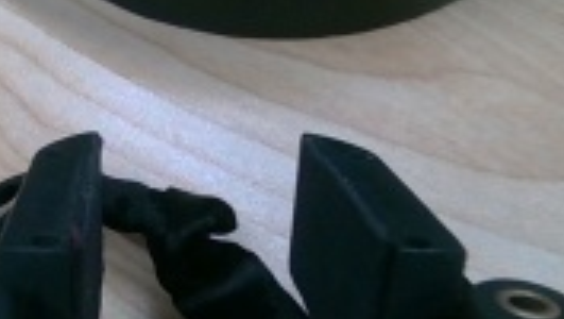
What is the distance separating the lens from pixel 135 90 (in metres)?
0.147

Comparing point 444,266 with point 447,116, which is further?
point 447,116

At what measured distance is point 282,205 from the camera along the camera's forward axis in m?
0.137

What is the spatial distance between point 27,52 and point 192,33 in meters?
0.038

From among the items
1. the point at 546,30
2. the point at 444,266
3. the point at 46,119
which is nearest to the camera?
the point at 444,266

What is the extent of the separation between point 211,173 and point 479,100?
0.058 m

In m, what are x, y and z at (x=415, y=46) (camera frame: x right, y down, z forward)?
(0.028, -0.024, 0.159)

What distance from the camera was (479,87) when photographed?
0.509ft

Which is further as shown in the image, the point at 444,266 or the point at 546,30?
the point at 546,30

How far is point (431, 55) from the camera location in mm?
158

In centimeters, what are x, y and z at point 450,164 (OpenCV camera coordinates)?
(3.2, 0.1, 14.5)

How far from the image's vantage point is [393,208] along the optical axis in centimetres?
8.2

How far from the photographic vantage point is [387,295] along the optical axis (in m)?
0.076

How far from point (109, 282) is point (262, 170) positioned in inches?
1.53

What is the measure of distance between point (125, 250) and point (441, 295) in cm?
6.2

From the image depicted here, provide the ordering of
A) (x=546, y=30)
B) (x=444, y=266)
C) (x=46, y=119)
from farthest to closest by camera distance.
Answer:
(x=546, y=30) > (x=46, y=119) > (x=444, y=266)

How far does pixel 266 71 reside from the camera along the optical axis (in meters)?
0.152

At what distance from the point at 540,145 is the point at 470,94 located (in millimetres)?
17

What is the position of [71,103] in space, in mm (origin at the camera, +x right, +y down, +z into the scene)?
(-45, -12, 144)

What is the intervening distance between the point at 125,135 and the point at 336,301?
0.071m

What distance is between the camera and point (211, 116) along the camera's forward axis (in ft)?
0.477

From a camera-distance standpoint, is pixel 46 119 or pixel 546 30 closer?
pixel 46 119

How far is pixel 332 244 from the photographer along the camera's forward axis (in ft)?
0.291
